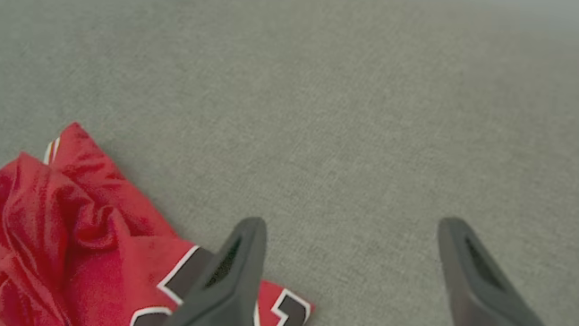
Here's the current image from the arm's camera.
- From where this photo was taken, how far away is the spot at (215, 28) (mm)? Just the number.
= 403
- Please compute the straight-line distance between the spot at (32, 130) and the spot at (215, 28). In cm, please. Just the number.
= 16.7
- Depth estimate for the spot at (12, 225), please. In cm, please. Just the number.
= 25.7
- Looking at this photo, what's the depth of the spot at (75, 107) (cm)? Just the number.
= 37.0
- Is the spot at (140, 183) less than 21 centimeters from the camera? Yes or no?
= no
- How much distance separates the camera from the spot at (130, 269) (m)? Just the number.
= 0.248
